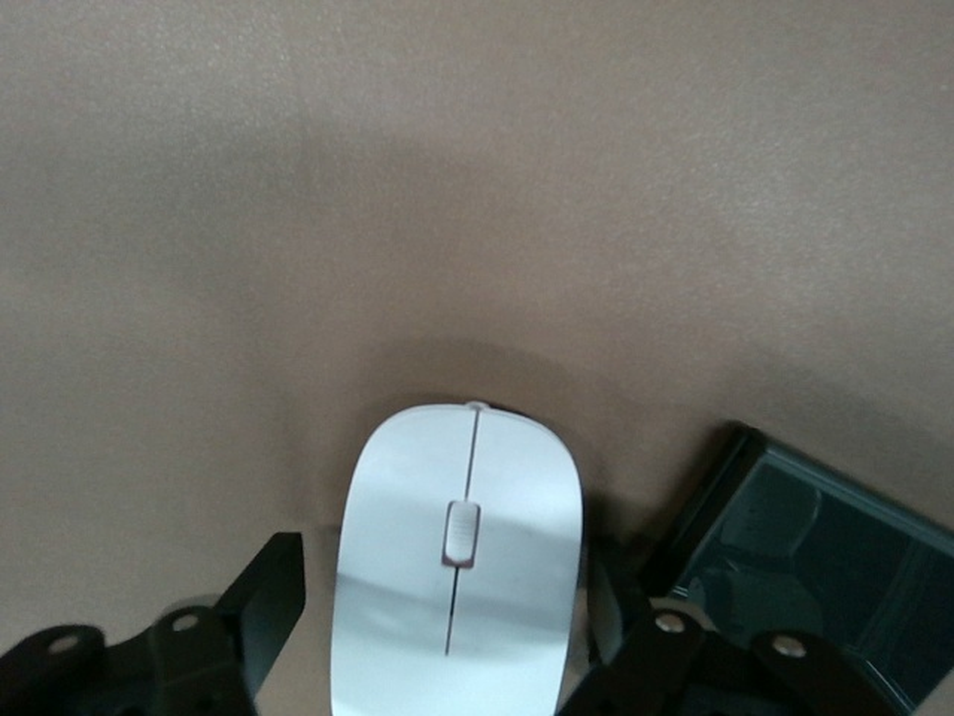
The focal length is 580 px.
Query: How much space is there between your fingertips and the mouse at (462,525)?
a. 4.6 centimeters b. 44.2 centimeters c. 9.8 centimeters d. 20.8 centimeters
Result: a. 4.6 centimeters
